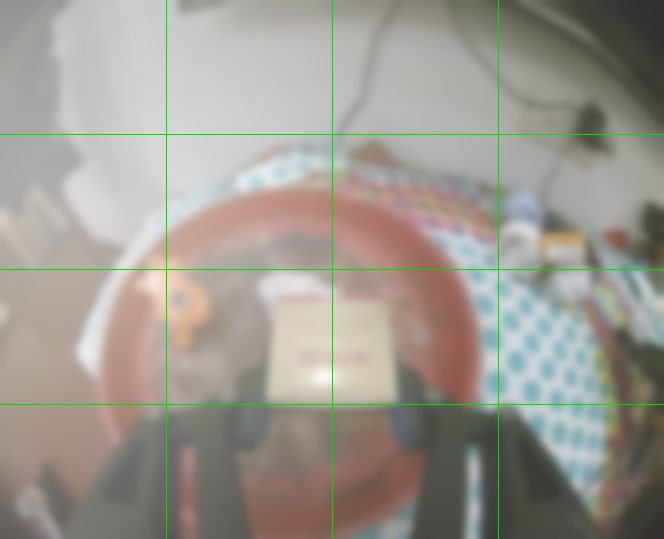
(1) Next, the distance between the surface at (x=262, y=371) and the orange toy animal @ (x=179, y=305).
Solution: Somewhere around 12.8cm.
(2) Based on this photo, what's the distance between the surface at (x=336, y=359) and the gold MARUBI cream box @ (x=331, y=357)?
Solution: I get 0.2cm.
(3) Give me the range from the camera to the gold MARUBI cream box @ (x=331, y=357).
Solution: I'd say 8.2cm.
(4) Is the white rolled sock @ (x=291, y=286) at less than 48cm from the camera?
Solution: Yes.
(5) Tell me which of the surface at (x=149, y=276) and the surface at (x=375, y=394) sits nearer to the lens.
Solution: That would be the surface at (x=375, y=394).
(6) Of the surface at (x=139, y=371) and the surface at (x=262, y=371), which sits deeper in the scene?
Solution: Farther: the surface at (x=139, y=371)
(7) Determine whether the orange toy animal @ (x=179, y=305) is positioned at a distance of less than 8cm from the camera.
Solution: No.
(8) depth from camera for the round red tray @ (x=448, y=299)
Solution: It's 19.7cm away.
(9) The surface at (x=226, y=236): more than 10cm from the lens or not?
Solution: Yes.
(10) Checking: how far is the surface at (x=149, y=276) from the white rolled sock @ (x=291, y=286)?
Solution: ~13.4cm
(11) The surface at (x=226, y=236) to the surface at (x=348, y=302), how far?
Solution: About 23.4cm apart.
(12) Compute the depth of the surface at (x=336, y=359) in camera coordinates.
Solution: 8.2cm, roughly.
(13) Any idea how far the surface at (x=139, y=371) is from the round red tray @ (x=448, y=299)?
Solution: I'd say 28.5cm.
